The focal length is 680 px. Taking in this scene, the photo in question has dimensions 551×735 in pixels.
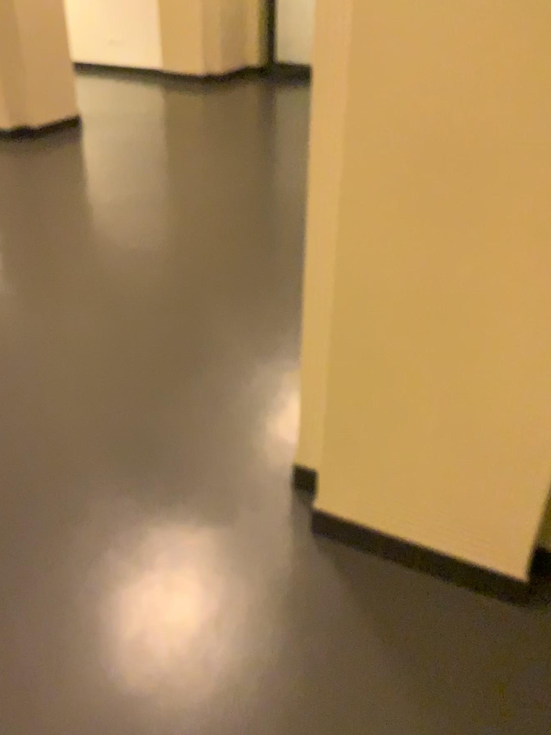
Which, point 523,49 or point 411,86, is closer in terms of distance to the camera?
point 523,49

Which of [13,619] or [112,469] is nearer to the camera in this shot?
[13,619]

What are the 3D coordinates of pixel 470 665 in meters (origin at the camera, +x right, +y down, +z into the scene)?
(0.44, 0.67, 1.54)

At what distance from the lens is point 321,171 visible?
4.90ft

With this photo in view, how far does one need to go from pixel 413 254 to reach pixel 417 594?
87 cm

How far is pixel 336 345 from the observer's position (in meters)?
1.51

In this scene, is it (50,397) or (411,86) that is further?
(50,397)

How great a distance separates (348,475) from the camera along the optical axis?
1.68m

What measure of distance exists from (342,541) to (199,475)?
51 centimetres

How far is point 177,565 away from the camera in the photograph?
177 cm

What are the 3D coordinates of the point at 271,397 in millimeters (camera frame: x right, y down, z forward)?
(-16, 109, 2426)

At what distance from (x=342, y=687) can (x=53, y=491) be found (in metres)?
1.00

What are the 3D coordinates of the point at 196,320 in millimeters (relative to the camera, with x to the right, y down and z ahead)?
(-340, -204, 2913)

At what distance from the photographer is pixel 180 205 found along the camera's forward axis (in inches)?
165

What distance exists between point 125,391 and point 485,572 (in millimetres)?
1380

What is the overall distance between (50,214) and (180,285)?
133 centimetres

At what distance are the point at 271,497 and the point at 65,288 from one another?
1680 mm

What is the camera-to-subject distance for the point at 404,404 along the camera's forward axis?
59.2 inches

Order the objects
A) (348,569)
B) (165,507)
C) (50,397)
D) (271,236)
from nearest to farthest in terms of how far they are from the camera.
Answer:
1. (348,569)
2. (165,507)
3. (50,397)
4. (271,236)

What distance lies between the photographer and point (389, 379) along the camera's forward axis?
149 cm

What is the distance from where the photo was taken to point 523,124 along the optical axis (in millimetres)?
1122

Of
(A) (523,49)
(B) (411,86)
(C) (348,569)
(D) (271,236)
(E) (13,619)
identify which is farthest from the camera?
(D) (271,236)

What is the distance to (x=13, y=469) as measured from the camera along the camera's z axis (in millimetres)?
2071
